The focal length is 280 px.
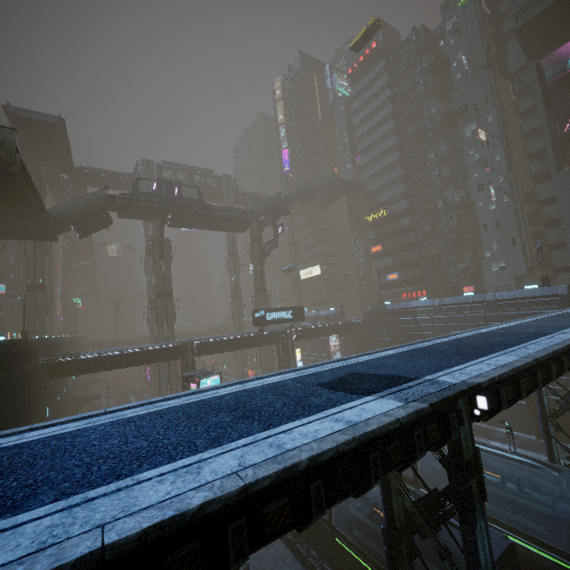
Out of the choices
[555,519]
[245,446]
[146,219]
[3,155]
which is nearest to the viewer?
[245,446]

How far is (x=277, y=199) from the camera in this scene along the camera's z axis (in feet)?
156

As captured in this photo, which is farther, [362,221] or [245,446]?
[362,221]

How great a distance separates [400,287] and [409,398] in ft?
161

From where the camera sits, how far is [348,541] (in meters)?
14.8

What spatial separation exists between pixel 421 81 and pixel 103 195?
169 ft

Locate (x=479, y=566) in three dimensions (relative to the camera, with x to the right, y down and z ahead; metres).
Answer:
(4.86, 7.04, 7.11)

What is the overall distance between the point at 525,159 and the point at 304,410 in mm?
61935

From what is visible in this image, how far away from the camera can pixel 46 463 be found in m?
3.95

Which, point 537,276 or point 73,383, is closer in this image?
point 537,276

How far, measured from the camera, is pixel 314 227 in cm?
7362

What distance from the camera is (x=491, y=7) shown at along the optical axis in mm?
42406

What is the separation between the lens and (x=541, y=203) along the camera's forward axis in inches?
1485

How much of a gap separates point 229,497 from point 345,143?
70.2m

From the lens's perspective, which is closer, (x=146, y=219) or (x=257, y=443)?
(x=257, y=443)

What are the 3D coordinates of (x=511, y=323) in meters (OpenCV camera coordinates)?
(12.90, 2.20, 16.22)

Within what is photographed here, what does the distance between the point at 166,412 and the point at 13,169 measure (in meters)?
24.3

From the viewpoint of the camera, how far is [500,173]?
39.9m

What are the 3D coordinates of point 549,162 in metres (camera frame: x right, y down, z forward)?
(31.81, -14.70, 34.22)

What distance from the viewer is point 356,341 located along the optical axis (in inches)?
1834

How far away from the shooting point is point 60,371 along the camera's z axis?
1032 inches

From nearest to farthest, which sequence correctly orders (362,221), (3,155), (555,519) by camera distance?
(555,519)
(3,155)
(362,221)

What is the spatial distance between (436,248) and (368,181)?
62.7 feet
